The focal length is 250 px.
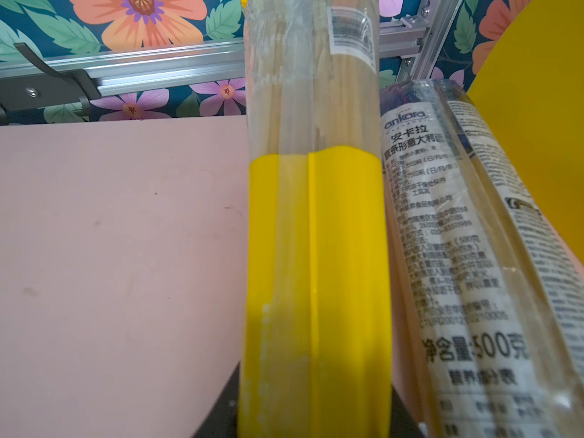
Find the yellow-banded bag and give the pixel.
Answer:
(314, 227)

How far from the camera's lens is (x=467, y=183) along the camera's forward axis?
0.120 m

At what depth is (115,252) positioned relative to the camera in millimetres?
140

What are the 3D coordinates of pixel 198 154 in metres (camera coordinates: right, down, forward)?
(-0.066, -0.043, 0.177)

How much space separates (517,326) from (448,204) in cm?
5.4

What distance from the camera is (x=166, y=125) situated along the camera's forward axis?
0.193 m

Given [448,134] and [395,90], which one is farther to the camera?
[395,90]

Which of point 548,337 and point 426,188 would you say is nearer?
point 548,337

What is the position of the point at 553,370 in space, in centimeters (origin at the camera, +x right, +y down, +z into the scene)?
(8.6, 4.7, 7.7)

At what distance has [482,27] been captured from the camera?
0.272 m

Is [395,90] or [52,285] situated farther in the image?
[395,90]

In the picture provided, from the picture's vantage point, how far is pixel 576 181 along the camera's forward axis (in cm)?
13.3

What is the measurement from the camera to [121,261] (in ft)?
0.449

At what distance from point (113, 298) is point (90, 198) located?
0.222ft

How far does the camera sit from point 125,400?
10.7cm

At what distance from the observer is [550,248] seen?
0.101 metres

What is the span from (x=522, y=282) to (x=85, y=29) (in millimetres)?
394

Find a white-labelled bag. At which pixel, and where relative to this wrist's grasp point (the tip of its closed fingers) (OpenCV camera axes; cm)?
[470,265], offset (7.1, -2.9, 0.5)

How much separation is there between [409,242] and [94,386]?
0.151m
